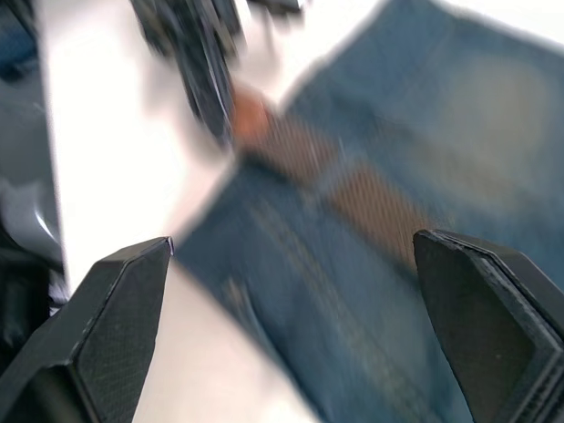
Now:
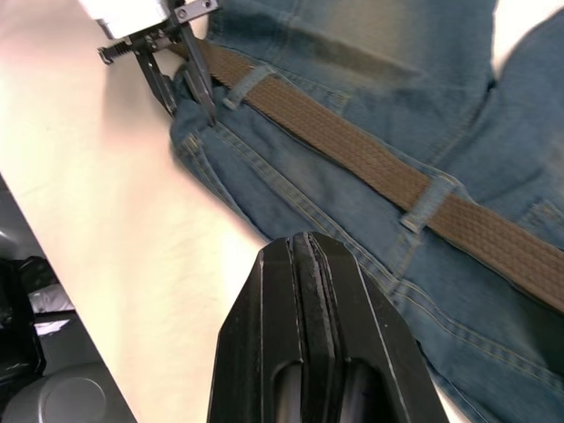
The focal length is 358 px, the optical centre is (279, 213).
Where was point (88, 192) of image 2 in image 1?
hidden
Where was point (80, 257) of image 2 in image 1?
hidden
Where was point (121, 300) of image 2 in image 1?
hidden
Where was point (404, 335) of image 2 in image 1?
on the gripper
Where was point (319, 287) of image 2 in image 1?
on the gripper
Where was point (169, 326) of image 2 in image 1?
out of view
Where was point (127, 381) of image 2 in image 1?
out of view
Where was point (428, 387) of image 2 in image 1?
on the gripper
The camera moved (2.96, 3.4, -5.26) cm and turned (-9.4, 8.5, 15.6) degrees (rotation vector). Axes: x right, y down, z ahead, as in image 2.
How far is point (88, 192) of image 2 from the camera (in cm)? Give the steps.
Same point in image 1: hidden, so can't triangulate
Estimated depth ≈ 32.6 cm
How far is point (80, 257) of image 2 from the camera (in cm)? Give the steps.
Same point in image 1: hidden, so can't triangulate
Estimated depth ≈ 30.6 cm
